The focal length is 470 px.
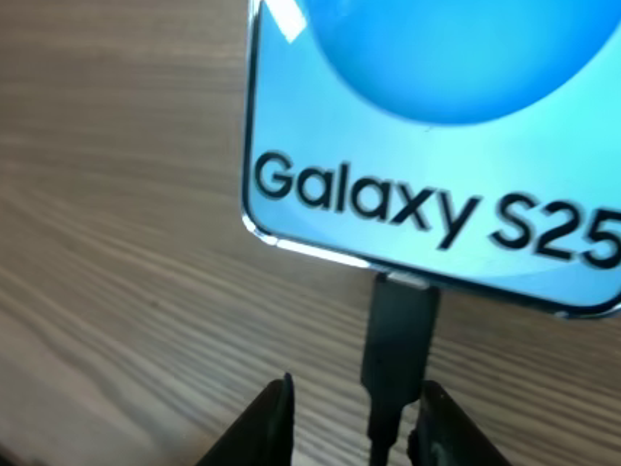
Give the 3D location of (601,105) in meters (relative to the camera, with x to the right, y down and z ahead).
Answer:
(0.040, -0.018, 0.061)

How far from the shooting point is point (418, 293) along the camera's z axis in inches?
3.29

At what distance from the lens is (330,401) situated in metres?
0.268

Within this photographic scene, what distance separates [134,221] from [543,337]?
28.3cm

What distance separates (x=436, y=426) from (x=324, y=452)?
21.6 cm

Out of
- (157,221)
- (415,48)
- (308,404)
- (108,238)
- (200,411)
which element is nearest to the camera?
(415,48)

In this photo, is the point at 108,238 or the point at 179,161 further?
the point at 108,238

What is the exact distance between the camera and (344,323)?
10.41 inches

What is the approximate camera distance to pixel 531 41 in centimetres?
6.4

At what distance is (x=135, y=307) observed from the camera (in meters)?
0.352

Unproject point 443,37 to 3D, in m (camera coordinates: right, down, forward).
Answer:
(0.020, -0.030, 0.070)

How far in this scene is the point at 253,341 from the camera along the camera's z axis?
297 millimetres

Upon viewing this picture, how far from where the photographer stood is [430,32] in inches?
2.77

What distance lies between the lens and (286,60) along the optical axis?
0.272 feet

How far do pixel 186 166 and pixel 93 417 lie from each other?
206 mm

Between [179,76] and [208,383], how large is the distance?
0.691 ft

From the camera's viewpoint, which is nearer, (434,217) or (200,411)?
(434,217)

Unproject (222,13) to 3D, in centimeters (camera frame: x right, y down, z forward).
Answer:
(-5.8, -14.7, 31.9)

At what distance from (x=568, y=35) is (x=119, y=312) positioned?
35.7 centimetres

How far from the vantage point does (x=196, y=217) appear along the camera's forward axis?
324mm

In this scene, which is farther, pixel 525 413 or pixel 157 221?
pixel 157 221

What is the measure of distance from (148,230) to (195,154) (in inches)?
2.60

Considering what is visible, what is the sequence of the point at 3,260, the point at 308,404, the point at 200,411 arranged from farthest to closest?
1. the point at 3,260
2. the point at 200,411
3. the point at 308,404
